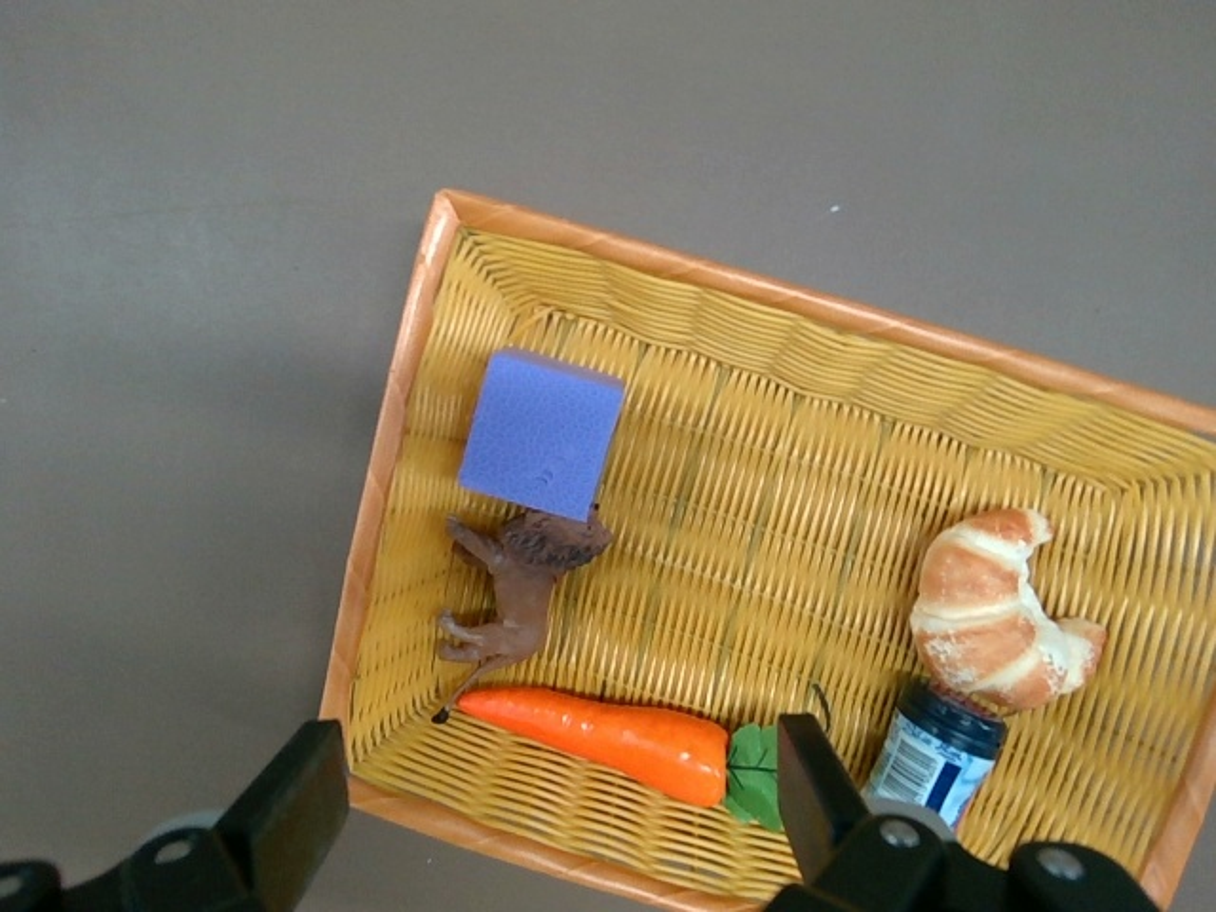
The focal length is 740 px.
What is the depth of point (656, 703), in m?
0.39
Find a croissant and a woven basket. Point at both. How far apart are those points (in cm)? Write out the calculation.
Croissant: at (985, 637), depth: about 33.1 cm
Woven basket: at (804, 432), depth: about 37.4 cm
Difference in the image plane: about 11.8 cm
Depth difference = 37.4 - 33.1 = 4.3 cm
Total distance = sqrt(difference in the image plane^2 + depth difference^2) = sqrt(11.8^2 + 4.3^2) = 12.6 cm
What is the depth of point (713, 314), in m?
0.33
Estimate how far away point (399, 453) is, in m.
0.32
